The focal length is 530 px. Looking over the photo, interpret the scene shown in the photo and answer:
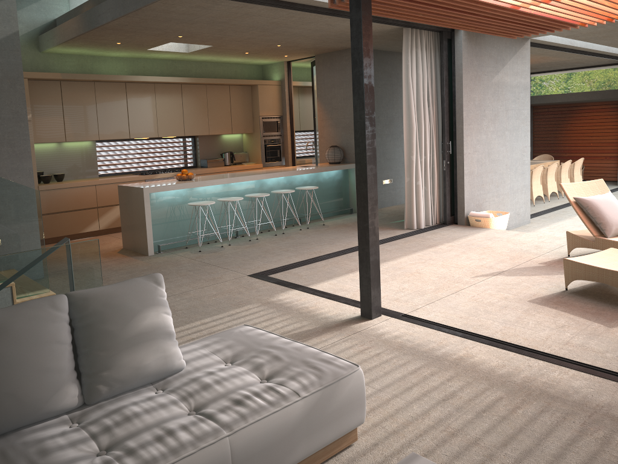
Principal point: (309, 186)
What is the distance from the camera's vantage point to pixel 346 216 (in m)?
9.38

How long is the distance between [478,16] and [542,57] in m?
6.98

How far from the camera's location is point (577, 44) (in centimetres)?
1070

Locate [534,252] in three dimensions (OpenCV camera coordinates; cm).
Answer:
(268, 77, 633)

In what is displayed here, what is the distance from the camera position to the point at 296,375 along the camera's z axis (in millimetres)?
2497

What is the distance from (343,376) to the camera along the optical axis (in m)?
2.49

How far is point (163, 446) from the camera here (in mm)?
1983

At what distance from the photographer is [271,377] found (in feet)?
8.33

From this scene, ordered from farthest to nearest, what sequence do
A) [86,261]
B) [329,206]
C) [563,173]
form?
[563,173]
[329,206]
[86,261]

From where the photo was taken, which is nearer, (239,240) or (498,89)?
(239,240)

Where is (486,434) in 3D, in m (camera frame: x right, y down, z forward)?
(0.88, 1.23, 2.66)

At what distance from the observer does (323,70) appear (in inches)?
395

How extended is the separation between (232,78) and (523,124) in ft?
18.6

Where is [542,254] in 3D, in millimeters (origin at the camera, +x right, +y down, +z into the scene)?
(2732, 780, 6231)

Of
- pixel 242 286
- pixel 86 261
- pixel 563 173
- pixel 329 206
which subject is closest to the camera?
pixel 86 261

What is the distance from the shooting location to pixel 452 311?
4.47 metres

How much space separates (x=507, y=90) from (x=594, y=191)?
3126 millimetres

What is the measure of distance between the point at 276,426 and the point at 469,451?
982 millimetres

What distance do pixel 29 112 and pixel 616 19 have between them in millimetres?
8112

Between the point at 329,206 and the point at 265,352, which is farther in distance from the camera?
the point at 329,206

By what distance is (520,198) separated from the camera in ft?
30.7

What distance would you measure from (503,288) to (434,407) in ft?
7.85

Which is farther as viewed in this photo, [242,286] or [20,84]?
[20,84]
